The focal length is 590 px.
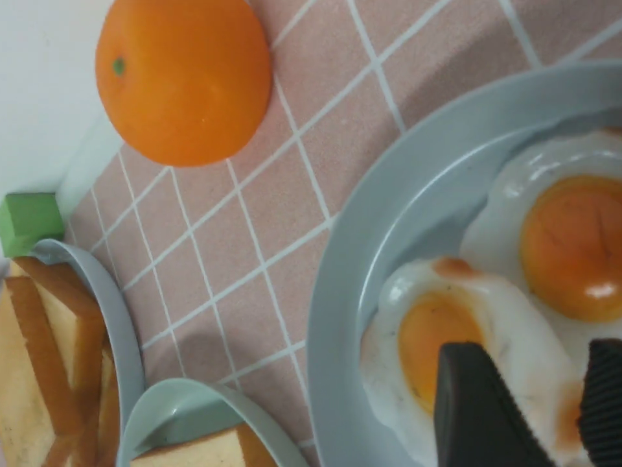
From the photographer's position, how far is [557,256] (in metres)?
0.157

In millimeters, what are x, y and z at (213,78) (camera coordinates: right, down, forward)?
(-37, -58, 221)

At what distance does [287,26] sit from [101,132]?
7.24 inches

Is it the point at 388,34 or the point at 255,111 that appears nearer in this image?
the point at 388,34

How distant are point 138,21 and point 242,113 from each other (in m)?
0.051

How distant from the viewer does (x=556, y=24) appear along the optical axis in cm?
16.5

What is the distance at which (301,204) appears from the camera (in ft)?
0.806

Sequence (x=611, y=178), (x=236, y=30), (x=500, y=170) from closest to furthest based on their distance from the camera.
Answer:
(x=611, y=178)
(x=500, y=170)
(x=236, y=30)

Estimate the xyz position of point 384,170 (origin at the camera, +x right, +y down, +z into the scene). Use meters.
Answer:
(0.023, -0.020, 0.187)

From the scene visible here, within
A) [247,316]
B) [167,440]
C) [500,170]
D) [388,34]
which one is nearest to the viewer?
[500,170]

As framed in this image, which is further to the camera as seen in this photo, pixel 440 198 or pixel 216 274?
pixel 216 274

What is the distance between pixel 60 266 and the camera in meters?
0.415

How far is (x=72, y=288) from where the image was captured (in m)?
0.379

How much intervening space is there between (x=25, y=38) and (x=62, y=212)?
17.4 centimetres

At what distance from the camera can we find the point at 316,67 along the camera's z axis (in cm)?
23.2

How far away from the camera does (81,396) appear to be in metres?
0.355

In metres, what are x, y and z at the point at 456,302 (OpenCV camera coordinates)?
(0.043, 0.021, 0.176)

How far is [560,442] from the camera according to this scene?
0.466ft

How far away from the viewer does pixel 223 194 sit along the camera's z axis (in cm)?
28.6

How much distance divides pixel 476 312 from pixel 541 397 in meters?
0.030

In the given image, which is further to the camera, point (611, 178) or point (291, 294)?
point (291, 294)

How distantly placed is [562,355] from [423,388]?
0.161ft
